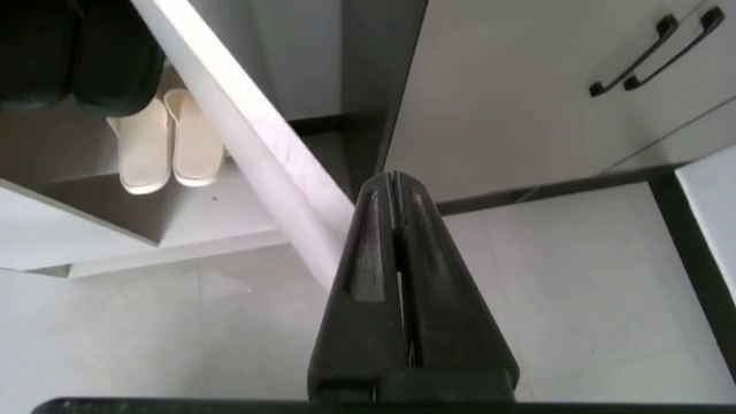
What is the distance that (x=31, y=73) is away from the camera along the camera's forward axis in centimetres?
36.4

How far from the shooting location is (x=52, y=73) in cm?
36.9

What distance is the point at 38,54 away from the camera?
0.369m

